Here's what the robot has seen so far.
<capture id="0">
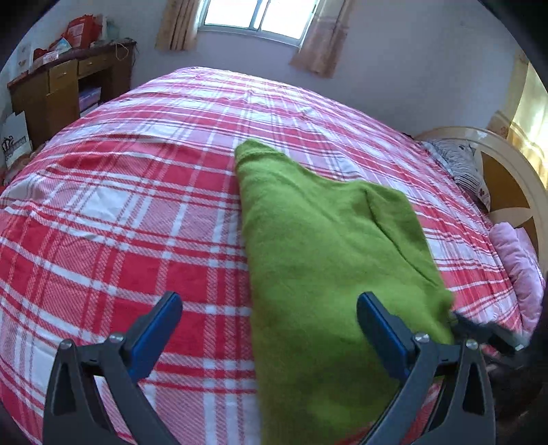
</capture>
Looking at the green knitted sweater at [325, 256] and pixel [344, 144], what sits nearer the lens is the green knitted sweater at [325, 256].
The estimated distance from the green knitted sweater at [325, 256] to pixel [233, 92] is 61.3 centimeters.
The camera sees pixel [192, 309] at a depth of 14.0 centimeters.
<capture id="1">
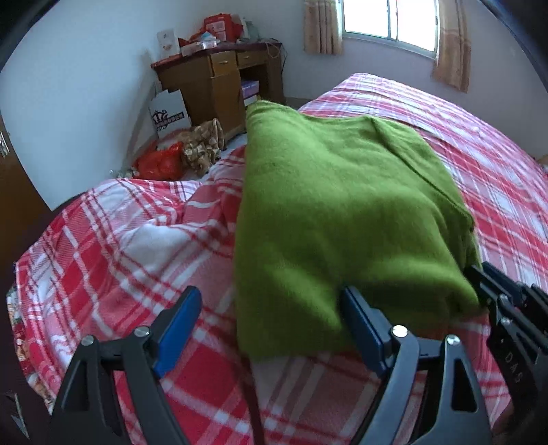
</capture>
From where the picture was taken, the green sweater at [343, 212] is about 11.2 centimeters away.
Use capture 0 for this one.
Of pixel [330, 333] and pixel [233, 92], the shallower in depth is pixel [330, 333].
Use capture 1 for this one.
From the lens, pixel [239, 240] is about 12.2 centimeters away.
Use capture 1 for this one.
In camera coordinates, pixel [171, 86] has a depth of 121.1 centimeters.
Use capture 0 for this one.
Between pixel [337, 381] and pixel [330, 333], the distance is 3.2 centimeters.
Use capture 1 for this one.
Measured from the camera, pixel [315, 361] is 9.7 centimeters away.
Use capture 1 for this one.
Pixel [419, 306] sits 9.0 centimeters from the camera.
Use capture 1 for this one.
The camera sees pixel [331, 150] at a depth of 16.7 centimeters.
